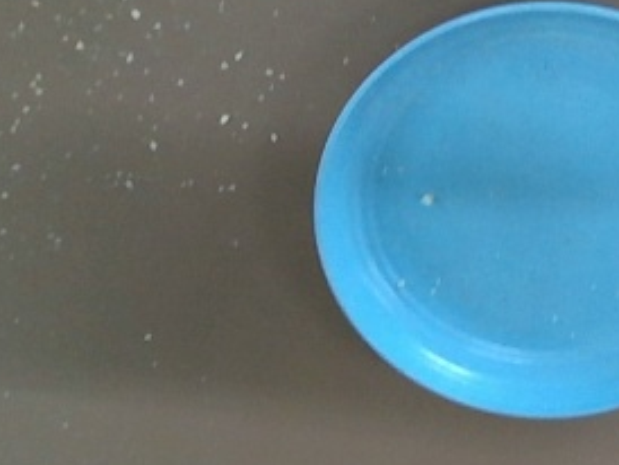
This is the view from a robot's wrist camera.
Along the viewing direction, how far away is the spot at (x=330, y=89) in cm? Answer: 38.0
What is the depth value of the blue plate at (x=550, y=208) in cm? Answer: 37.7
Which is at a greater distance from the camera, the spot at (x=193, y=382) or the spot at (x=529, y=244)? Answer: spot at (x=193, y=382)
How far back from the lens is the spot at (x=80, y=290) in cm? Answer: 45.6
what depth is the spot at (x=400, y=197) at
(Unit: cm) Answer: 38.9
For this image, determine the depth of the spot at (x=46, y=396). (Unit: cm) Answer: 49.3
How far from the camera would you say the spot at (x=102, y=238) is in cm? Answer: 43.9
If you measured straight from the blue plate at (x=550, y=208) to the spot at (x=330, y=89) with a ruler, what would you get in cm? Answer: 10.9
